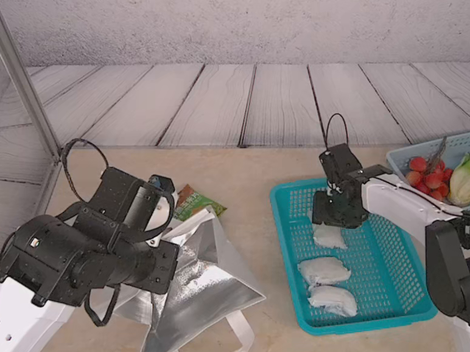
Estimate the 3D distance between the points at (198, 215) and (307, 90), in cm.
60.3
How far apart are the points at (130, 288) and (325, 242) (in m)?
0.52
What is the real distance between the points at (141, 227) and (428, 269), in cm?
38.3
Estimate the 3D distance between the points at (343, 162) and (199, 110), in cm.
46.5
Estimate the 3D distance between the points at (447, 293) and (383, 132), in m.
0.71
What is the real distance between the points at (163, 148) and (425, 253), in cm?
82.5
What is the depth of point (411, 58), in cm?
107.0
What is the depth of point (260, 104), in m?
1.17
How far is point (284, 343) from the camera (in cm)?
90.0
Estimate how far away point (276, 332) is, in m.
0.91
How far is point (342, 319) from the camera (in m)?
0.91
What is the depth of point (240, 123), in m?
1.21
